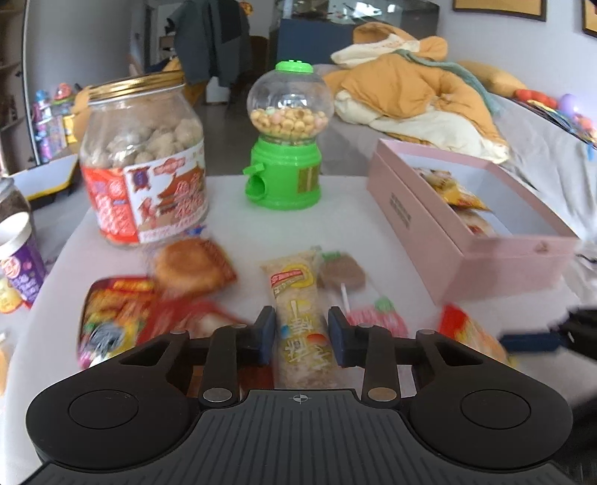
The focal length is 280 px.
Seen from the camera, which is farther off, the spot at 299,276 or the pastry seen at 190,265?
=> pastry seen at 190,265
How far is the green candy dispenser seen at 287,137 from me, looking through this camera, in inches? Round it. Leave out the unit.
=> 10
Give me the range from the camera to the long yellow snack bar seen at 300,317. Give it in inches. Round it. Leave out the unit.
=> 5
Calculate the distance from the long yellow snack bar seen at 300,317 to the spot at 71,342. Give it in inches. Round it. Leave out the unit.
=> 6
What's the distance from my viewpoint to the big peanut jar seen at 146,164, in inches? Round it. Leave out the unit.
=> 7
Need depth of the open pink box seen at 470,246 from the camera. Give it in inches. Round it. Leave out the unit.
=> 7
